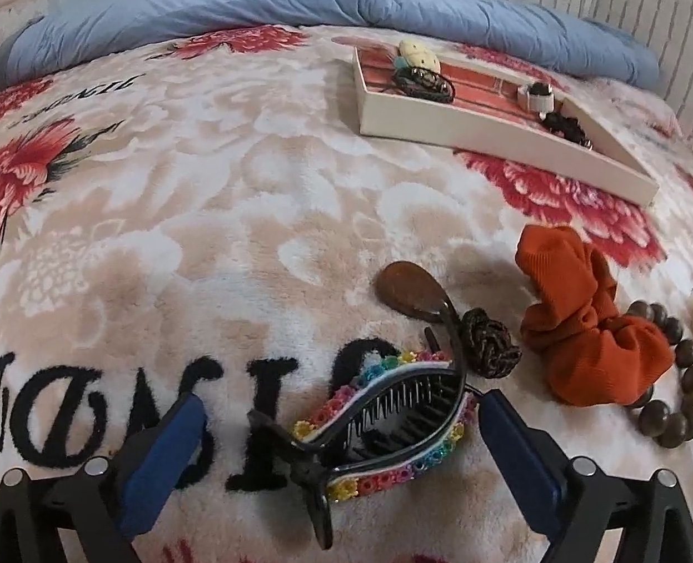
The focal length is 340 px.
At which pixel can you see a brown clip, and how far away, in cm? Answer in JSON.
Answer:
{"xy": [407, 291], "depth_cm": 14.7}

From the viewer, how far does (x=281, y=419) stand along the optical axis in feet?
0.355

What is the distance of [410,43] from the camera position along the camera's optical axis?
0.323 m

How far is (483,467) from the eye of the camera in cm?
10.3

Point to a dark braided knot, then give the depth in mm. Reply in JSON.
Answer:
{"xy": [490, 347], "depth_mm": 117}

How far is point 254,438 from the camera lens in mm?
102

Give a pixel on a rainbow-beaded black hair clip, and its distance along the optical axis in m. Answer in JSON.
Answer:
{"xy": [396, 419], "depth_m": 0.098}

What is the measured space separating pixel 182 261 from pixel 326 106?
0.192 metres

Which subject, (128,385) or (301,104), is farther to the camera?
(301,104)

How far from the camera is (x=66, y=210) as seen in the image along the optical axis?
0.532 feet

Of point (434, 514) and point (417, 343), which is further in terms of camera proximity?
point (417, 343)

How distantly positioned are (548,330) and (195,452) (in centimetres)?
13.9

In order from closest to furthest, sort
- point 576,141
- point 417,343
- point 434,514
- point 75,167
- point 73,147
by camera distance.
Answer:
1. point 434,514
2. point 417,343
3. point 75,167
4. point 73,147
5. point 576,141

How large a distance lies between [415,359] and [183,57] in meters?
0.555

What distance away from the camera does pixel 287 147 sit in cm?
21.2

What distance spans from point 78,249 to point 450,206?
0.707 ft

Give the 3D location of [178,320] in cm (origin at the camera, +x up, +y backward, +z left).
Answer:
(-1.5, -12.7, 6.8)

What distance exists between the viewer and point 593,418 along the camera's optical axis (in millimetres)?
116

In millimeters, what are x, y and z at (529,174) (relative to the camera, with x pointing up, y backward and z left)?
(89, -244, -150)

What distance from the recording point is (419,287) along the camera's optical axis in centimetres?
14.9
